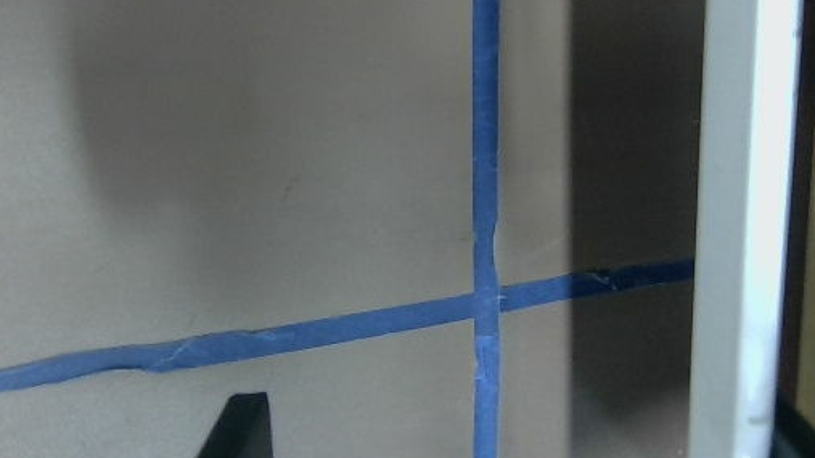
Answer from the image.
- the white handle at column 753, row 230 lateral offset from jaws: 4.6 cm right
